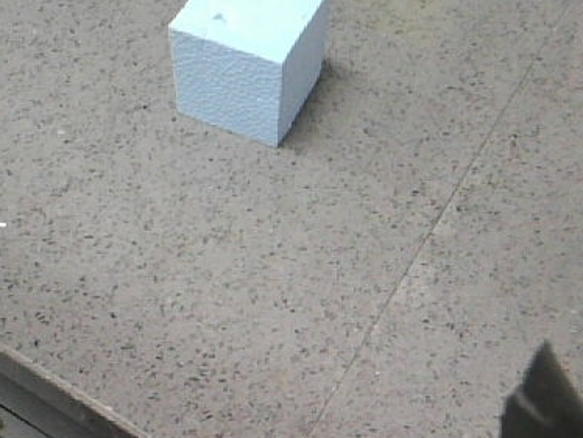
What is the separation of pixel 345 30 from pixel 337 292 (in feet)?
0.58

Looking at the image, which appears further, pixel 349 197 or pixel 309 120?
pixel 309 120

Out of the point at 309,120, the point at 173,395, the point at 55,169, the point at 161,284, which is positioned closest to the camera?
the point at 173,395

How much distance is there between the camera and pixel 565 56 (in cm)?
45.7

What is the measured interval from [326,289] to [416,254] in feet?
0.16

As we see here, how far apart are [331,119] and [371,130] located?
0.02 m

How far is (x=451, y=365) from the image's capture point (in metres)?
0.34

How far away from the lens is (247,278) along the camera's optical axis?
0.36 m

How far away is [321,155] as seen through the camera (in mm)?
404

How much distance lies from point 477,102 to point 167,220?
184 mm

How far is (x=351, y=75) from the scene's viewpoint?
439 millimetres

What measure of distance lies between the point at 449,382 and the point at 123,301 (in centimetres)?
14.9

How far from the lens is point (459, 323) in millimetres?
351

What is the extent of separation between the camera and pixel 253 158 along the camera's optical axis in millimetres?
400

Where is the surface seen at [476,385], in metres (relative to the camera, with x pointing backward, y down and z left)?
(-0.333, 0.072, -0.079)

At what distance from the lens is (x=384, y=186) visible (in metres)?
0.39

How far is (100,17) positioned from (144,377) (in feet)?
0.76

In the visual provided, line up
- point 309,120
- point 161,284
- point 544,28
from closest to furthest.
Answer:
point 161,284 → point 309,120 → point 544,28

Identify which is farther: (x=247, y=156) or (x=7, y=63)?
(x=7, y=63)

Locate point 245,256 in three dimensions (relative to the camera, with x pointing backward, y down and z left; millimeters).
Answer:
(-364, 18, 22)

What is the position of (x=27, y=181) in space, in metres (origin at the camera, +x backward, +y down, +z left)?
(-0.382, -0.019, 0.133)

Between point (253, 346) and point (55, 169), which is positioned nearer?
point (253, 346)

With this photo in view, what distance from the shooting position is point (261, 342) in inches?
13.31
